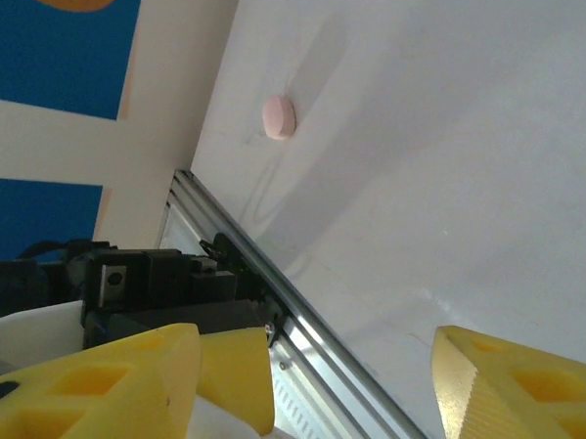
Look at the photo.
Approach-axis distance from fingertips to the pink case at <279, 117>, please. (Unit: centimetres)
About 41.8 centimetres, forward only.
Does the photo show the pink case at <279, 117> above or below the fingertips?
The pink case at <279, 117> appears above the fingertips in the photo.
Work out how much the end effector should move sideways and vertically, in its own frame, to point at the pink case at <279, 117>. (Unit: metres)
It's 0.046 metres left and 0.049 metres down in the gripper's frame.
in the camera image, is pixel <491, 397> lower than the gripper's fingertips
Yes.
